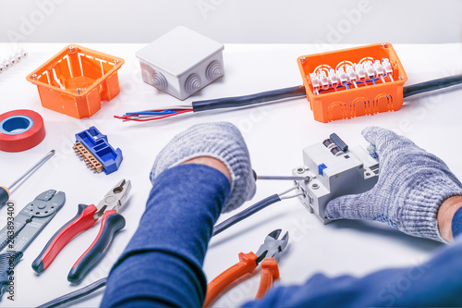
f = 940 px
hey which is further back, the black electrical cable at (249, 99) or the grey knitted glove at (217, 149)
The black electrical cable

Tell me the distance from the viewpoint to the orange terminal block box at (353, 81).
1.22m

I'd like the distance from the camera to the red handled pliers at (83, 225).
1.07m

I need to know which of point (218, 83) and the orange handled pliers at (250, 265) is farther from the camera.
Point (218, 83)

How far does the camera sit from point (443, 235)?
0.99m

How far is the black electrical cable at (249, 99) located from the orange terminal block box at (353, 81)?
0.14m

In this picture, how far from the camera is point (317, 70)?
1.25m

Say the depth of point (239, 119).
1.22m

